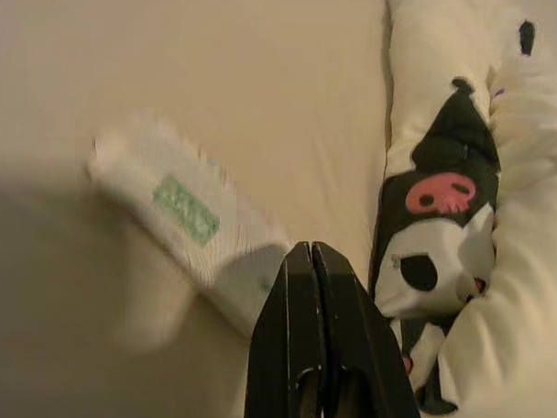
Is the spot at (352,338) further back in the scene than the spot at (346,93)?
1: Yes
2: No
2: No
Can you measure the spot at (227,174) to the spot at (301,380)?
1: 11.8 cm
2: 5.4 cm
1: 11.8 cm
Tell me the distance from the viewpoint to the spot at (227,174).
1: 17.2 cm
2: 29.2 cm
1: 17.2 cm
Does the spot at (275,348) appear closer to the camera than the spot at (494,176) in this picture?
1: No
2: Yes
2: Yes
What's the distance to the spot at (232,210) from the camera position?
1: 19.7 cm
2: 9.0 cm
3: 29.1 cm
4: 13.3 cm
4: 13.3 cm
